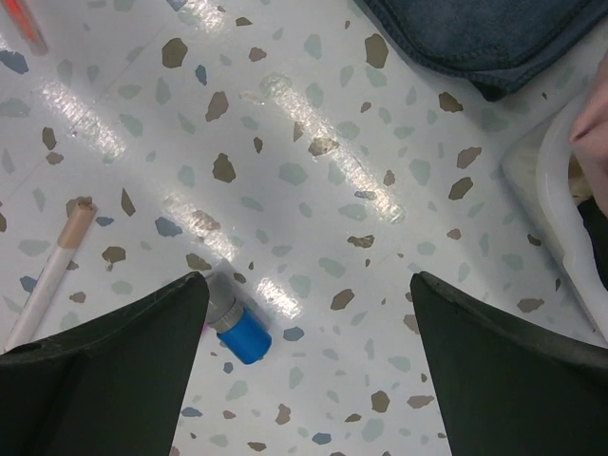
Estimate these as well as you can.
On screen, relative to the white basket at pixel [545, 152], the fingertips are lower.
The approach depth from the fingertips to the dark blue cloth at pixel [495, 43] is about 16.7 centimeters.
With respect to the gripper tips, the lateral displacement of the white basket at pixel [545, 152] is 10.4 centimeters right.
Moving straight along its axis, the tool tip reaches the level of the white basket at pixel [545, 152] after 5.0 centimeters.
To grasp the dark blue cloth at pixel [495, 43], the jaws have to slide right.
